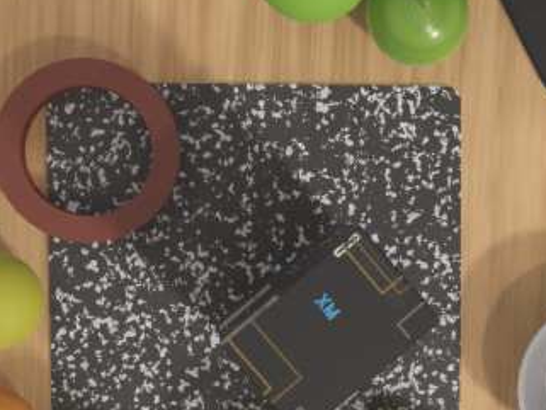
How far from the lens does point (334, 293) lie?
0.73 metres

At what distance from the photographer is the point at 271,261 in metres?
0.90

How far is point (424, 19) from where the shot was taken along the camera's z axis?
84.4 cm

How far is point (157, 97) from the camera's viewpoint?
869mm
